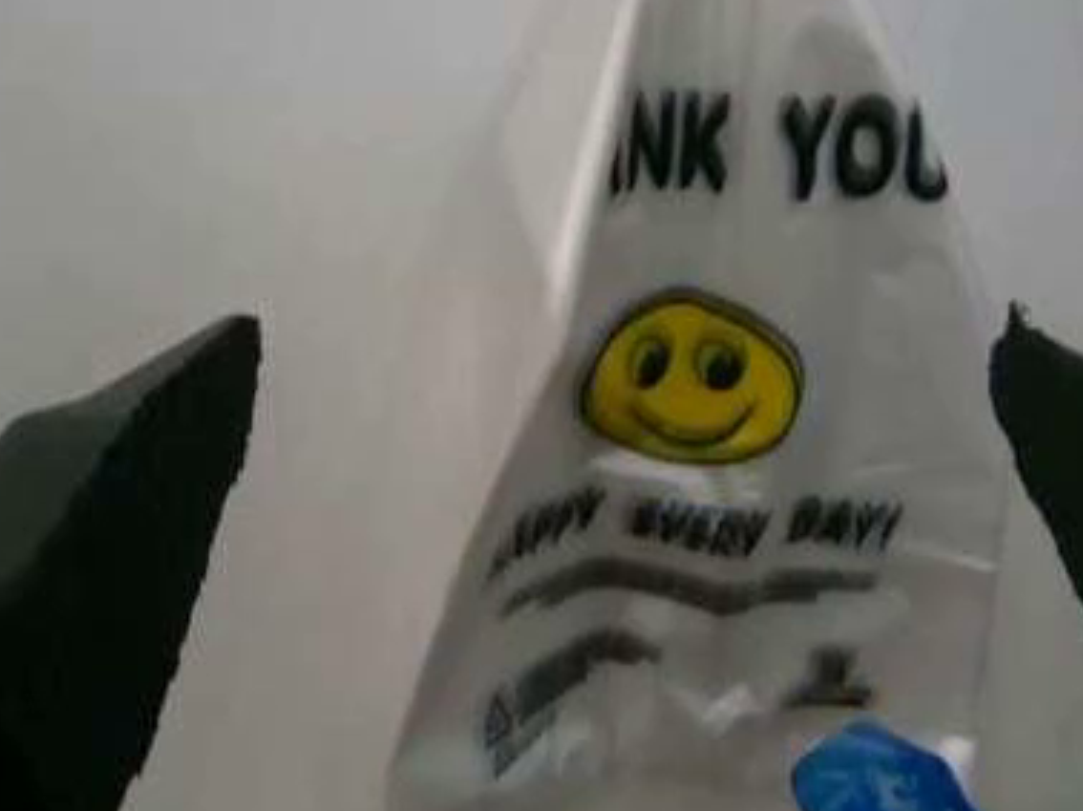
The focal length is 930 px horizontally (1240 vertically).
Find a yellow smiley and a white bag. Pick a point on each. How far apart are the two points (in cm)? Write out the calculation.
Yellow smiley: at (694, 379), depth ≈ 44.6 cm
White bag: at (732, 557), depth ≈ 45.6 cm
Offset across the image ≈ 6.9 cm
Depth offset = 45.6 − 44.6 = 1.0 cm
Distance = √(offset across the image² + depth offset²) = √(6.9² + 1.0²) = 7.0 cm
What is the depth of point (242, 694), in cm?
42.8
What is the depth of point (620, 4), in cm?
34.2
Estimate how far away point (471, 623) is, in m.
0.41
